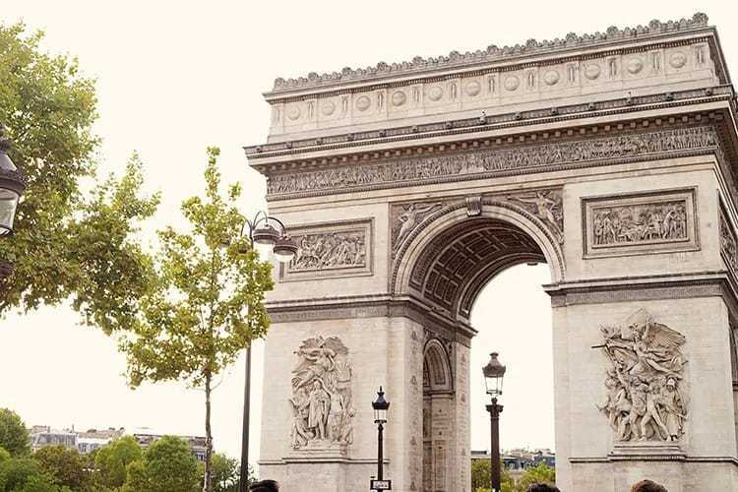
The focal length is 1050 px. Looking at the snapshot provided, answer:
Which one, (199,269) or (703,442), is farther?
(703,442)

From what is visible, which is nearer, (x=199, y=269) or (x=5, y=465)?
(x=199, y=269)

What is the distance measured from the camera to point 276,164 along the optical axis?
29.5m

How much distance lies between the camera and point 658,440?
2394 cm

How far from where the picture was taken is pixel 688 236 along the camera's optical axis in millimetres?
24844

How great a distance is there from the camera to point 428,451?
1198 inches

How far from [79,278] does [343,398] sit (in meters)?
9.56

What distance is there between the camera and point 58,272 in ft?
62.3

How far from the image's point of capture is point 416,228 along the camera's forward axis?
1097 inches

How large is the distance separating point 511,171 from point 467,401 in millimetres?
8259

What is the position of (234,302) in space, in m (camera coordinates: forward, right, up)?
(18.72, -2.40, -1.01)

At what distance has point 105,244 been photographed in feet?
67.3

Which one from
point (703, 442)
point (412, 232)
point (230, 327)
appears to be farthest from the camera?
point (412, 232)

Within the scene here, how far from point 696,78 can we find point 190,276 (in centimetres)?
1397

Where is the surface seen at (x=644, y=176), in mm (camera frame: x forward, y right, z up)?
(25562, 6698, 1690)

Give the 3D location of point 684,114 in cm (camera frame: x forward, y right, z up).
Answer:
(2520, 757, 315)

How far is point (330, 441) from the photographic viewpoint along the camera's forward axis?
26.9 metres

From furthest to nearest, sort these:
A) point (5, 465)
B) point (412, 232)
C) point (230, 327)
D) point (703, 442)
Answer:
1. point (5, 465)
2. point (412, 232)
3. point (703, 442)
4. point (230, 327)

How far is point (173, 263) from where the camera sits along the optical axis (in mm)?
19062

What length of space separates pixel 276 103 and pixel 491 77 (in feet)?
21.1

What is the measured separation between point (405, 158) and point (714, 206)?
8107 mm

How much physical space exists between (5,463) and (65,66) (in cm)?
5351

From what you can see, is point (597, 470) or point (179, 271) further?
point (597, 470)
